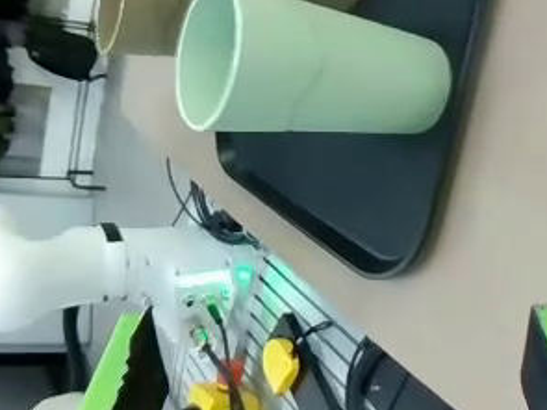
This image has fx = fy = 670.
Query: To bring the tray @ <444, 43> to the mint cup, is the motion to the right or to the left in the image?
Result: Left.
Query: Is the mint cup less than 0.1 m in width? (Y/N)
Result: Y.
